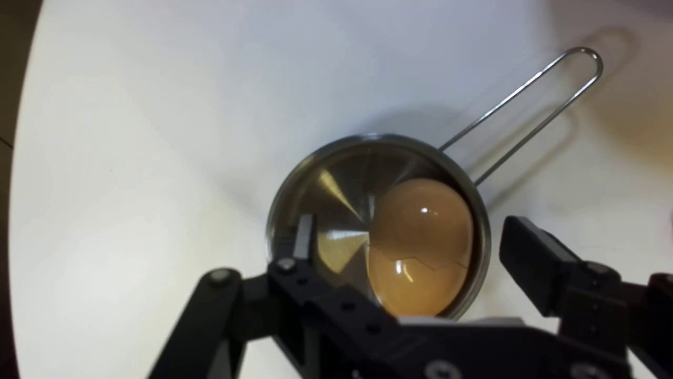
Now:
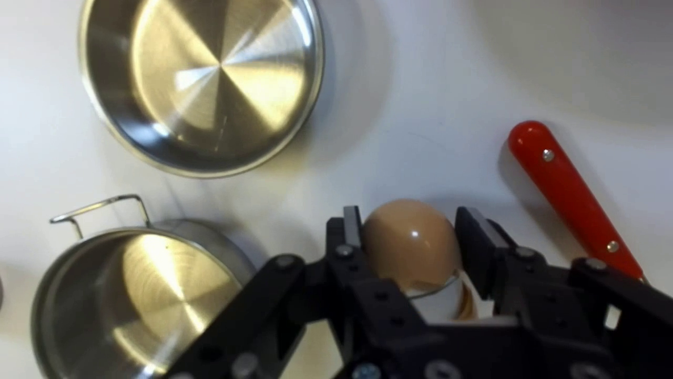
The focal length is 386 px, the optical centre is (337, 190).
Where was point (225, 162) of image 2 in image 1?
hidden
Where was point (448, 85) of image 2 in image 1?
[595, 195]
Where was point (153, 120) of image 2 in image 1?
hidden
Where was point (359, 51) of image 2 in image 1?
[502, 194]
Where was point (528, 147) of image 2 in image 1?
out of view
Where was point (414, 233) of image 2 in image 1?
moved
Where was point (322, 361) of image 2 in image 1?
out of view
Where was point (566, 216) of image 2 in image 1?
out of view
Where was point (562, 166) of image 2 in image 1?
out of view
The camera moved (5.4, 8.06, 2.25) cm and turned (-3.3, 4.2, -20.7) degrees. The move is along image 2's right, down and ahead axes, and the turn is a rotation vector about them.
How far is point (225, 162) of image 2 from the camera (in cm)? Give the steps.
In image 1: hidden, so can't triangulate
Estimated depth ≈ 17.5 cm
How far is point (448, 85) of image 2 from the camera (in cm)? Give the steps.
In image 1: (595, 195)
Lens distortion: small
With the camera's turn undone = (595, 195) rotated by (3.3, -4.2, 20.7) degrees = (542, 255)
Parallax in y = 255 - 85 = 170 px
Pixels from centre = 255 - 190 = 65 px
Depth = (focal length × move down - pixels from centre × move ahead) / parallax = (386 × 8.06 - 65 × 2.25) / 170 = (3111.16 - 146.25) / 170 = 2964.91 / 170 = 17.4 cm
